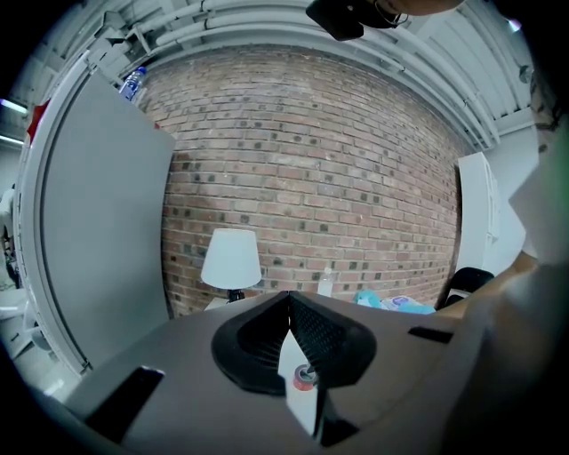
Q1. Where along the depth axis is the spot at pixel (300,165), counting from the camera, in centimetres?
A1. 58.9 cm.

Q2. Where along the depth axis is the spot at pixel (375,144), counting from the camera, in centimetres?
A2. 61.6 cm.

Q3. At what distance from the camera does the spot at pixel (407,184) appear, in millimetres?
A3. 644 mm.

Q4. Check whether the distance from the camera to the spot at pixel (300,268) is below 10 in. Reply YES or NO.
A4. NO.

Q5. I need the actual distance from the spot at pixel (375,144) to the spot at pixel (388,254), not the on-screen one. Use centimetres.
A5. 62.5 cm.

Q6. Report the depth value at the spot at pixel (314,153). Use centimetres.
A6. 59.1 cm.

